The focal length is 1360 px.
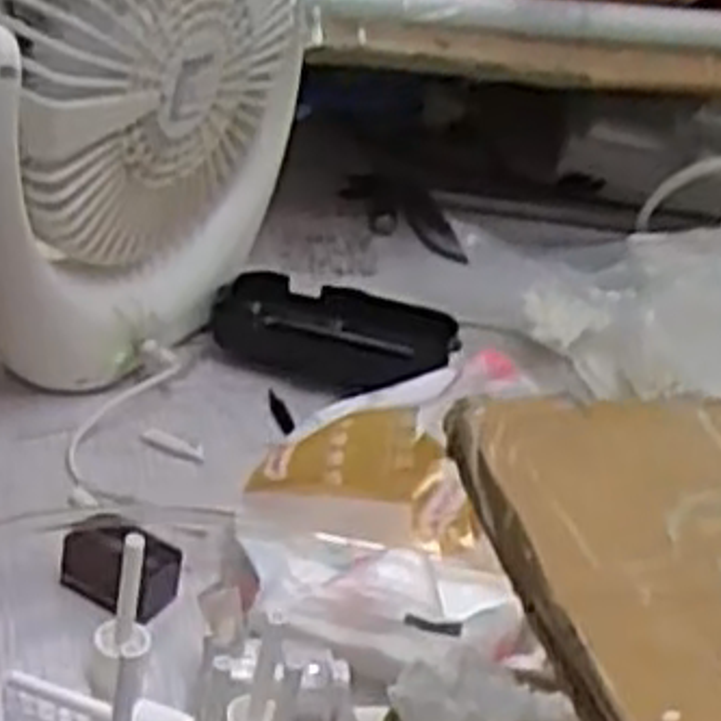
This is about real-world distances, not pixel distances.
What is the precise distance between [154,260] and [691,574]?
34.2 cm

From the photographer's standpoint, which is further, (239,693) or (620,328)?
(620,328)

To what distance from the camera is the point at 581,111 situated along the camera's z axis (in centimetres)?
85.1

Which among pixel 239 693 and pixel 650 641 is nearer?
pixel 650 641

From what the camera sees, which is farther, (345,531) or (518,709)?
(345,531)

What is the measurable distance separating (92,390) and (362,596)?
18.9 cm

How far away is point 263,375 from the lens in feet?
2.089

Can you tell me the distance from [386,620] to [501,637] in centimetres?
4.2

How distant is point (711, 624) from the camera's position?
0.318 metres

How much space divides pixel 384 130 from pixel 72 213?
0.353 m

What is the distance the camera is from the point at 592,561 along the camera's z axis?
329 millimetres

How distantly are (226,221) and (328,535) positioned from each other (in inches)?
7.76

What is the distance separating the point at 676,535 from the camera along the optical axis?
34.6 centimetres

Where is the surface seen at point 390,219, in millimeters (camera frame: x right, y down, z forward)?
(15, -75, 762)

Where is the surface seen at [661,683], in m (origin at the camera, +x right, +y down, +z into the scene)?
(0.065, 0.070, 0.297)

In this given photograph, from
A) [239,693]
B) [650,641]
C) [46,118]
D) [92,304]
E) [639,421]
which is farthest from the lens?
[92,304]

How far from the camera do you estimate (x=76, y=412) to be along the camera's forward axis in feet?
1.900

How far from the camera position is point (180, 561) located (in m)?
0.489

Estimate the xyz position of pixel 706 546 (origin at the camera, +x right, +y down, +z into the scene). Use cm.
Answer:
(8.6, 4.7, 34.5)

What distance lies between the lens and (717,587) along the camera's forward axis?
0.331m

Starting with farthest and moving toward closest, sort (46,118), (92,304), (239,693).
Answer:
1. (92,304)
2. (46,118)
3. (239,693)

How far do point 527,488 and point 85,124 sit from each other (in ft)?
0.822

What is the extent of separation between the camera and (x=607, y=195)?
34.70 inches
